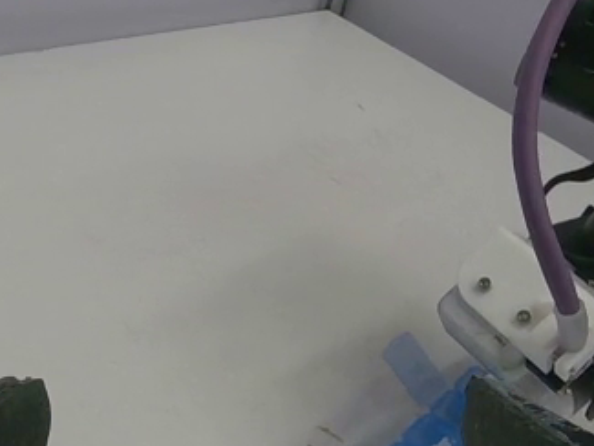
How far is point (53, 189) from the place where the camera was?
19.62 inches

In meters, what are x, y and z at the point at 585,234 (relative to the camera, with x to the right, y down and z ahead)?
(0.130, 0.006, 0.333)

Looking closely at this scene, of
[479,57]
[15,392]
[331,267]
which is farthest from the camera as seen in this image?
[479,57]

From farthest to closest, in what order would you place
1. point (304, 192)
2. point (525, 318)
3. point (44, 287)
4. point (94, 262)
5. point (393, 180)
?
point (393, 180) → point (304, 192) → point (94, 262) → point (44, 287) → point (525, 318)

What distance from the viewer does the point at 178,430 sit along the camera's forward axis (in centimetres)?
36.0

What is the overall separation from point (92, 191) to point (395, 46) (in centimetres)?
53.5

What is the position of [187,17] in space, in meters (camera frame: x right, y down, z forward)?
(-0.121, -0.222, 0.803)

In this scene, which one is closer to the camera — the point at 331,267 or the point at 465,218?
the point at 331,267

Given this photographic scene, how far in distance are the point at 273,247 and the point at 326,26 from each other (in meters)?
0.451

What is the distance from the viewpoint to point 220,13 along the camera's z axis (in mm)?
836

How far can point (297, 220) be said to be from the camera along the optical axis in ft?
1.768

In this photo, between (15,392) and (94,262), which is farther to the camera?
(94,262)

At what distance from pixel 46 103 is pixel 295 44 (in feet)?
1.043

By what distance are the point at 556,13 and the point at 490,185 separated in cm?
43.0

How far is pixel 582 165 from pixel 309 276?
1.235ft

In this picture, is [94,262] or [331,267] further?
[331,267]

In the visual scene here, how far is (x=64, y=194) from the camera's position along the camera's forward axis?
49.5 centimetres

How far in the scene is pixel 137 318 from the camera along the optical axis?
417 mm

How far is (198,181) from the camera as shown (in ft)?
1.799

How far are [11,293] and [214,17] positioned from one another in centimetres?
50.8

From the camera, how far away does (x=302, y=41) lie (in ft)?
2.708

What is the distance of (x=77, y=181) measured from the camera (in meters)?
0.513

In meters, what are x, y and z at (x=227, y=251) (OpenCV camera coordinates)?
(-0.048, 0.020, 0.490)
